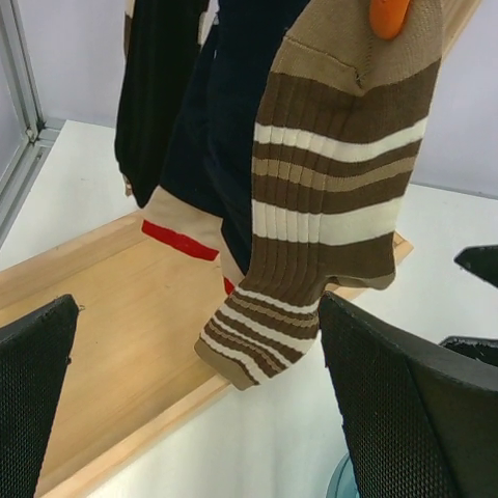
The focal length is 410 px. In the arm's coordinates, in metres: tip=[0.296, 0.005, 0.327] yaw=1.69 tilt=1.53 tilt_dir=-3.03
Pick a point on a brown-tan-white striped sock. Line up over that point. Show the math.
Brown-tan-white striped sock: pixel (343, 113)
Spot straight below the gripper: (159, 462)
Error right in the picture ≈ 0.058 m
Error up in the picture ≈ 0.073 m
Picture right, in the arm's axes = (cos(yaw), sin(yaw)) = (cos(1.69), sin(1.69)) = (-0.119, 0.993)
Picture up, in the arm's axes = (-sin(yaw), cos(yaw)) = (-0.993, -0.119)
Move = error right * picture right + error up * picture up = 0.058 * (-0.119, 0.993) + 0.073 * (-0.993, -0.119) = (-0.079, 0.049) m
Target = tip + move = (0.296, 0.005) + (-0.079, 0.049) = (0.217, 0.054) m
Distance to move = sqrt((-0.079)^2 + 0.049^2) = 0.093 m
Lined up to begin with (within 0.02 m)? 0.093 >= 0.02, so no
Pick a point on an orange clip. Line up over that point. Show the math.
Orange clip: pixel (383, 25)
Spot straight below the gripper: (159, 462)
Error right in the picture ≈ 0.062 m
Error up in the picture ≈ 0.081 m
Picture right, in the arm's axes = (cos(yaw), sin(yaw)) = (cos(1.69), sin(1.69)) = (-0.119, 0.993)
Picture up, in the arm's axes = (-sin(yaw), cos(yaw)) = (-0.993, -0.119)
Move = error right * picture right + error up * picture up = 0.062 * (-0.119, 0.993) + 0.081 * (-0.993, -0.119) = (-0.088, 0.052) m
Target = tip + move = (0.296, 0.005) + (-0.088, 0.052) = (0.208, 0.057) m
Distance to move = sqrt((-0.088)^2 + 0.052^2) = 0.102 m
Lined up to begin with (within 0.02 m)? 0.102 >= 0.02, so no
